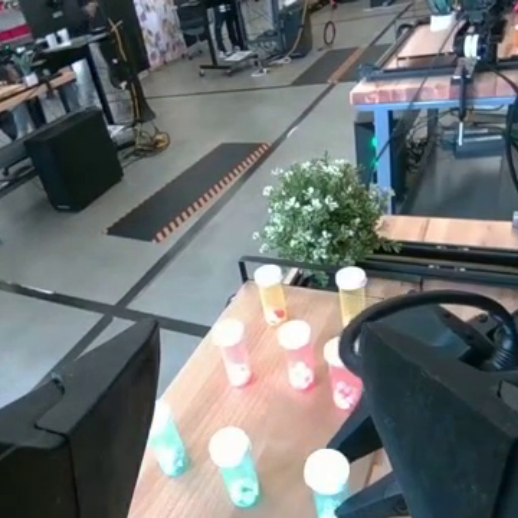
Were the cap at column 353, row 275 swapped with the pale blue-green medicine bottle at column 230, row 445, would the cap at column 353, row 275 move toward the left side of the frame?
Answer:
yes
When swapping the pale blue-green medicine bottle at column 230, row 445 and the cap at column 353, row 275, which object travels toward the right of the frame: the cap at column 353, row 275 or the pale blue-green medicine bottle at column 230, row 445?
Answer:
the pale blue-green medicine bottle
